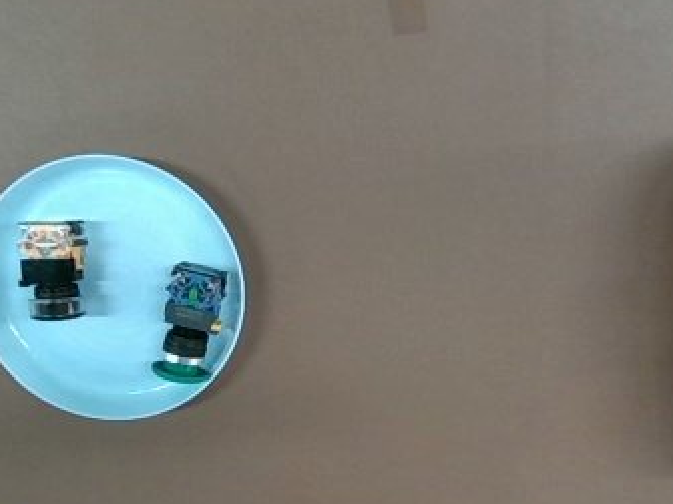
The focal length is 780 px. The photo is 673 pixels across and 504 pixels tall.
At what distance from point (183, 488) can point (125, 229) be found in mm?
197

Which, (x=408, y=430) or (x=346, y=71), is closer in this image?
(x=346, y=71)

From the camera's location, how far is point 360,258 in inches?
21.77

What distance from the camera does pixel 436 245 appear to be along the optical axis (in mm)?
548

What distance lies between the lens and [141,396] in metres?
0.572

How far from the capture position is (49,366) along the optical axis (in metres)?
0.579

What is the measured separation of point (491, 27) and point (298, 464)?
34.2 cm

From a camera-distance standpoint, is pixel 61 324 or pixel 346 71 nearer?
pixel 346 71

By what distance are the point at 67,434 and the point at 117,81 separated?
257 millimetres

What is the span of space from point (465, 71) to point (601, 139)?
106mm

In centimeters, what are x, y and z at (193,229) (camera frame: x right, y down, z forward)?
(-9.8, -1.4, 55.6)

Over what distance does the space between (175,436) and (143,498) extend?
0.185 ft

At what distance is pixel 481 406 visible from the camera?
564 mm

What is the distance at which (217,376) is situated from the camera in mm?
573

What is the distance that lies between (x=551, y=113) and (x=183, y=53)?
0.822ft

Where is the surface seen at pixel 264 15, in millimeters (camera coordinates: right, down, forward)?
(-46, -156, 533)

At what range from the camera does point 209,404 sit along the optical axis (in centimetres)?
57.7

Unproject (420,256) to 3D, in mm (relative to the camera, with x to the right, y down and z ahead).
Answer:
(60, 3, 550)

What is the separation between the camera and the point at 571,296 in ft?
1.794

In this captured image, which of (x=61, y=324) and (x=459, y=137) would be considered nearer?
(x=459, y=137)

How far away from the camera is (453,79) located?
0.530 meters
